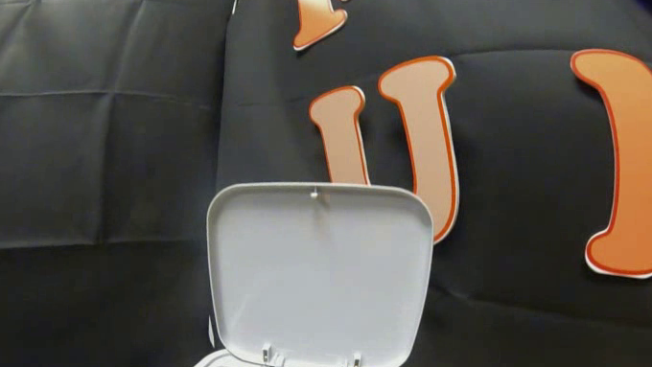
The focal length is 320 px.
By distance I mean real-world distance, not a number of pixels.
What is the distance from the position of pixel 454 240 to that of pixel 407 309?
0.180 m

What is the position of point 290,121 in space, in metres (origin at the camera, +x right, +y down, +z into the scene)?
(-0.072, -0.151, 0.636)

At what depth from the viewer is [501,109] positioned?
0.334m

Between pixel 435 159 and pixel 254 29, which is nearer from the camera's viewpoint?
pixel 435 159

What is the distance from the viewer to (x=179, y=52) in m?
0.721

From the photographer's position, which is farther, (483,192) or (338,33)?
(338,33)

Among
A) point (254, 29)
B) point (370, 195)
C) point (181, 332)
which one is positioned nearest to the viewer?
point (370, 195)

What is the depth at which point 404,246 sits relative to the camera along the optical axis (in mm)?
234

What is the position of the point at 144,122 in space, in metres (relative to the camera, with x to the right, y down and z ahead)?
(-0.420, -0.188, 0.631)

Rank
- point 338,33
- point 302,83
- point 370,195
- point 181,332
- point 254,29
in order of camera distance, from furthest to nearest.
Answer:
point 254,29
point 302,83
point 338,33
point 181,332
point 370,195

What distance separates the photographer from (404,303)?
9.12 inches

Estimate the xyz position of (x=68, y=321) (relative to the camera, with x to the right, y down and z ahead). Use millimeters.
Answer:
(-610, 340, 462)

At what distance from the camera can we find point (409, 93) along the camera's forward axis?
1.302 feet

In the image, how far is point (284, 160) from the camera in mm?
637

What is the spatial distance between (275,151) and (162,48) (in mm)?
495

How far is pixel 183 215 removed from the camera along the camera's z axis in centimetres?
61.4

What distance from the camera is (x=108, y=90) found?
594 mm

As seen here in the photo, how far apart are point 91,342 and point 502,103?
0.984 m

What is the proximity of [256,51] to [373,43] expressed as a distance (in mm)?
374

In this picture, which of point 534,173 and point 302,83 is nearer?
point 534,173

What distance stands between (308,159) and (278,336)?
1.351 feet

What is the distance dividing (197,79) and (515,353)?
0.950 m

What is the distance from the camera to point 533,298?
0.287m
